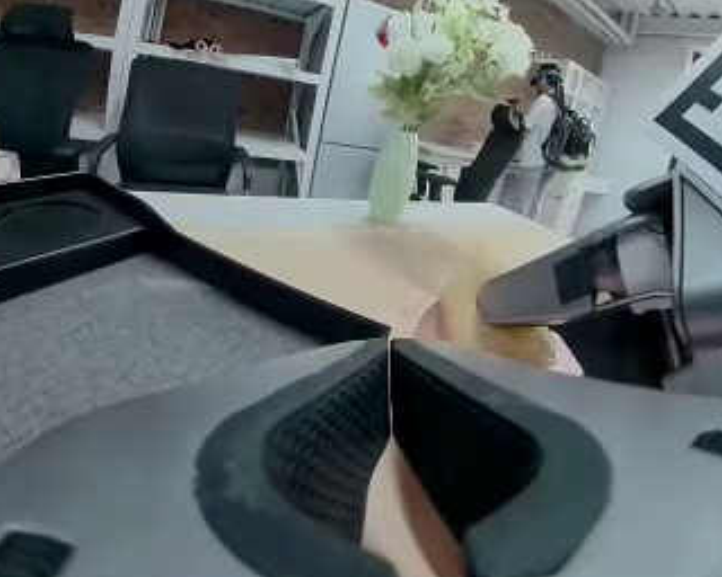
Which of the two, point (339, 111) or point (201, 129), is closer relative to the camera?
point (201, 129)

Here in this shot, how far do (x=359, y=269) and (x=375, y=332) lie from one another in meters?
0.136

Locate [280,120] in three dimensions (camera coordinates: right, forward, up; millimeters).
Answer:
(-553, 2034, 1080)

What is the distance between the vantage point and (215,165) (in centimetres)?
131.0

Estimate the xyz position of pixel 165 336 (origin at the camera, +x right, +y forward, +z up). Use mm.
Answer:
(-107, 185, -32)

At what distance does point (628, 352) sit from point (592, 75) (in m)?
4.294

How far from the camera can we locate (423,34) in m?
0.278

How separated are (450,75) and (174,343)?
1.102ft

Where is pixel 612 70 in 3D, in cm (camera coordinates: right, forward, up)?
(315.9, 296.3, 247.1)

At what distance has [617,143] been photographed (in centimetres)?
318.9

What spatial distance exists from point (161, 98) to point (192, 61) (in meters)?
0.210

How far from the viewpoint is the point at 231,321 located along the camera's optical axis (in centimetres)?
21.0

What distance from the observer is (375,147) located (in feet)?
6.171

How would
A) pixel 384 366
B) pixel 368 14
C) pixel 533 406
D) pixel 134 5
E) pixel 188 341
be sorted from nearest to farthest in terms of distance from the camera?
pixel 533 406, pixel 384 366, pixel 188 341, pixel 134 5, pixel 368 14

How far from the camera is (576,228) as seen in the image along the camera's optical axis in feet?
11.513

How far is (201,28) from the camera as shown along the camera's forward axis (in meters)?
1.543

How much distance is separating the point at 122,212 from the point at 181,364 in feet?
0.507

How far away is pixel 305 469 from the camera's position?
0.272 ft

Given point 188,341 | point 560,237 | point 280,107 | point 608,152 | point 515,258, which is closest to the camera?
point 188,341

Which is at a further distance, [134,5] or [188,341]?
[134,5]

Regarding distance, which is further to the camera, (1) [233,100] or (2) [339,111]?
(2) [339,111]

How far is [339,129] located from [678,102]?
1.838m

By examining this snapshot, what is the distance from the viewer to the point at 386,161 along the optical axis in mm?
404
